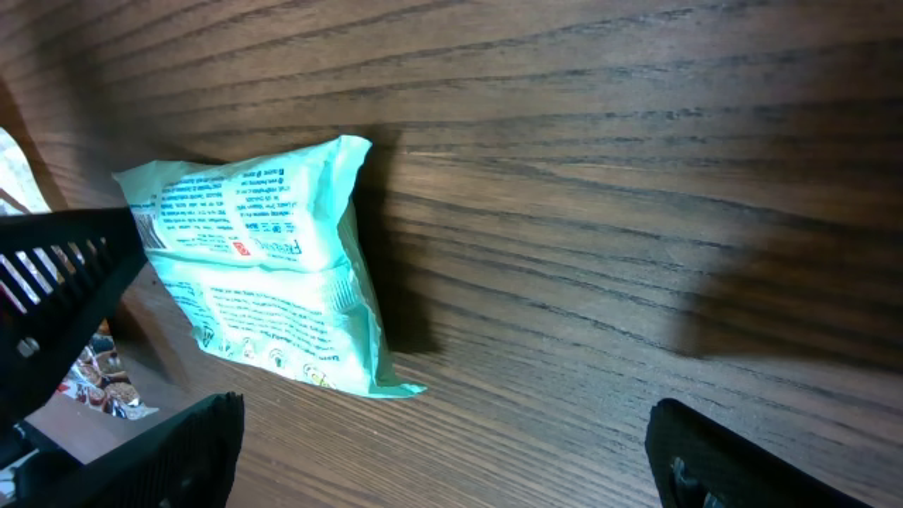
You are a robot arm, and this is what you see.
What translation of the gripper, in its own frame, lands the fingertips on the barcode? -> Left: 10.9 centimetres, up: 0.6 centimetres, forward: 8.1 centimetres.
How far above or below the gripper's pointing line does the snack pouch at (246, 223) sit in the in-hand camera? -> Up: 2.6 centimetres.
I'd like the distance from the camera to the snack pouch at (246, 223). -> Approx. 12.5 centimetres.
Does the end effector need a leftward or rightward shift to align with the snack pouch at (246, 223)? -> Left.
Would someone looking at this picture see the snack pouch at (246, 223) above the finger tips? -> Yes.
